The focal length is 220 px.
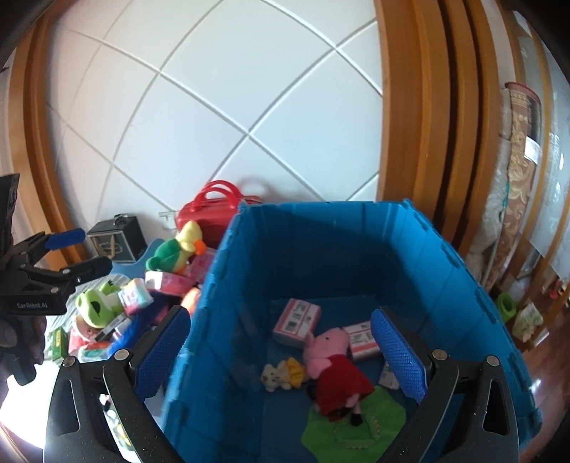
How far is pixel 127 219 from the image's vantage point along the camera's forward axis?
2.580 feet

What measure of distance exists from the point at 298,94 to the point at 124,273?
0.801 meters

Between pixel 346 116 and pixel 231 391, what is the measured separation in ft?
2.551

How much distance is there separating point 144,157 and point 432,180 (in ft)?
3.381

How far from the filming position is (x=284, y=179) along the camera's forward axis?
747 millimetres

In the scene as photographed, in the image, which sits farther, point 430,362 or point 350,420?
point 350,420

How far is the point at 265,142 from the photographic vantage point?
2.216ft

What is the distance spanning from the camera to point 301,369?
1.360 feet

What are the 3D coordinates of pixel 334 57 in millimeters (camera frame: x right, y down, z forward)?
(171, -592, 499)

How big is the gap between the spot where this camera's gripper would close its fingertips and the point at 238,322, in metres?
0.235

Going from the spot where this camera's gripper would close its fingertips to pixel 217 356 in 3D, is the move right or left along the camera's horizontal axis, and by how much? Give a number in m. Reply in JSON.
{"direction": "left", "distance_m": 0.081}

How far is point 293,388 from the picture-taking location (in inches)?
16.14

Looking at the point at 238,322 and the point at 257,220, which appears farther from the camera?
the point at 257,220

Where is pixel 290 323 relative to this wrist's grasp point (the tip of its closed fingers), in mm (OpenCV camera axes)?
(22, 156, 375)

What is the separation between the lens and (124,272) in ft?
1.903

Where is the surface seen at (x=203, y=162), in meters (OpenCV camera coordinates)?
(-0.276, -0.289, 0.710)

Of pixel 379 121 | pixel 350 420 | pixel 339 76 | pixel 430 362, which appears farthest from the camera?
pixel 379 121

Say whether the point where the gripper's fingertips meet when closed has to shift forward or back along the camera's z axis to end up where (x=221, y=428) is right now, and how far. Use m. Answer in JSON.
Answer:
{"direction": "forward", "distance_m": 0.067}

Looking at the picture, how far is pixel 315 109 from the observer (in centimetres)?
60.8

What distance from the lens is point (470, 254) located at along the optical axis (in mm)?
726

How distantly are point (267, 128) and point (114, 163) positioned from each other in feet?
2.161

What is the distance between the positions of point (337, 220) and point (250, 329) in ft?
1.020

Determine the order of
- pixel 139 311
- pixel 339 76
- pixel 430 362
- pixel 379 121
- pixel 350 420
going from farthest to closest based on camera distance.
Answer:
pixel 379 121 > pixel 339 76 > pixel 139 311 > pixel 350 420 > pixel 430 362

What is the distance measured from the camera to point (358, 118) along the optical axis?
0.616 metres

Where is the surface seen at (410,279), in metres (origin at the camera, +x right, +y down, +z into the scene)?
(0.286, 0.080, 0.422)

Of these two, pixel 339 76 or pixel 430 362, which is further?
pixel 339 76

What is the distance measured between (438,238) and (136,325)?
0.710 meters
